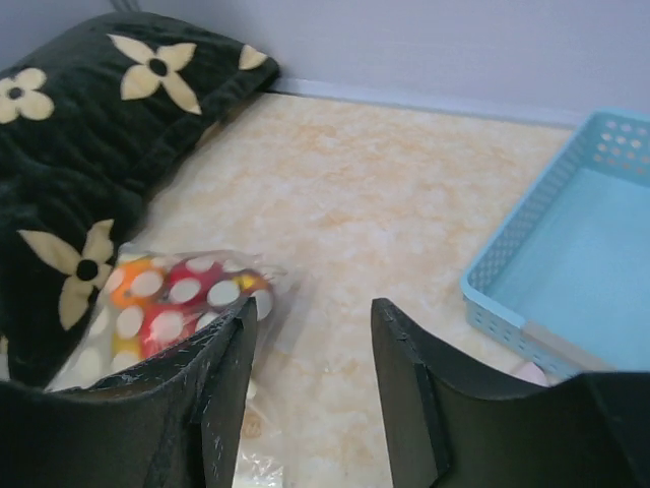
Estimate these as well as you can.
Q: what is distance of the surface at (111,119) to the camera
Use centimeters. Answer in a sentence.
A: The distance between the lens and the surface at (111,119) is 57.8 cm.
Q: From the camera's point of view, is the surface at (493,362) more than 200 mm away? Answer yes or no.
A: yes
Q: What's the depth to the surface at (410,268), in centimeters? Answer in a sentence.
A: From the viewpoint of this photo, the surface at (410,268) is 46.9 cm away.
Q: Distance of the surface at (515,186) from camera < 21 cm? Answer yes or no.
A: no
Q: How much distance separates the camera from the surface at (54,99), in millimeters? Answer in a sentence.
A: The surface at (54,99) has a depth from the camera of 544 mm.
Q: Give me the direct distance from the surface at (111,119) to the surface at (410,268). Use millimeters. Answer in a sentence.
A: The vector from the surface at (111,119) to the surface at (410,268) has a length of 479 mm.
